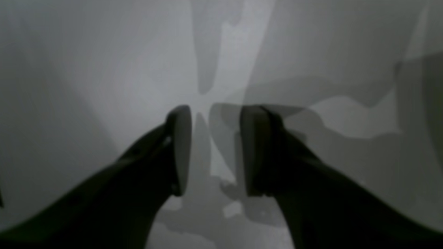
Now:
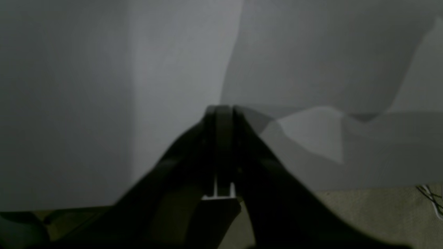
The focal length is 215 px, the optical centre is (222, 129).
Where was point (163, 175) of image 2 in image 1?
on the gripper
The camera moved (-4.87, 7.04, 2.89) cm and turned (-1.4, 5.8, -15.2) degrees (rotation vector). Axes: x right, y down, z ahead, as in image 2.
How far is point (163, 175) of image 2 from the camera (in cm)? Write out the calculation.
In image 1: it moves with the camera, so can't triangulate
Depth by eye ≈ 6.8 cm
